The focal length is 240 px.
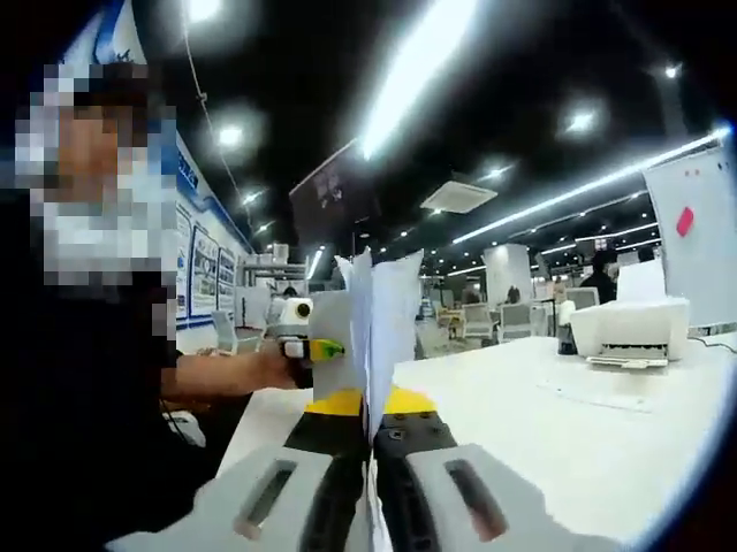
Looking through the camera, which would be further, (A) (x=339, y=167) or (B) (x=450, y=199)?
(B) (x=450, y=199)

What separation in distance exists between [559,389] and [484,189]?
3.319 meters

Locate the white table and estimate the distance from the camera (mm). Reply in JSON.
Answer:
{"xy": [553, 424], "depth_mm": 239}

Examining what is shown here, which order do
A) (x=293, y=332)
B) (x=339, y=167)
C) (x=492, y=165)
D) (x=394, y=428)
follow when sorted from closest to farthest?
1. (x=394, y=428)
2. (x=293, y=332)
3. (x=339, y=167)
4. (x=492, y=165)

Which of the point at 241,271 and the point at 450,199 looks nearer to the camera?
the point at 450,199

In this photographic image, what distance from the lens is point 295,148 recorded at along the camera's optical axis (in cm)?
258.2

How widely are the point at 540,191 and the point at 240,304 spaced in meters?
5.841

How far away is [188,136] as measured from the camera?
6.179 feet

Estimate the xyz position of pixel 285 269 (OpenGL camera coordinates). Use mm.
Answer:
(-1763, 213, -4860)

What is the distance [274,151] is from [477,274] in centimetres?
476.2

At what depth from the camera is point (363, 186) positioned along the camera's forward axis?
868 mm

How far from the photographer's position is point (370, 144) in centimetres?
226.4

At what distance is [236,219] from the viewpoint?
402.4cm

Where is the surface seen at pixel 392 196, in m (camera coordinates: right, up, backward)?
(0.374, 1.376, -3.799)

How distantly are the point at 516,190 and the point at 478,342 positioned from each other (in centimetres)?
263.5

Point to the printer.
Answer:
(627, 328)

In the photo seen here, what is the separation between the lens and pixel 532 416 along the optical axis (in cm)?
28.7

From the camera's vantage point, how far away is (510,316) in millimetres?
2722

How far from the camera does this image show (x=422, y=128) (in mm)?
2304
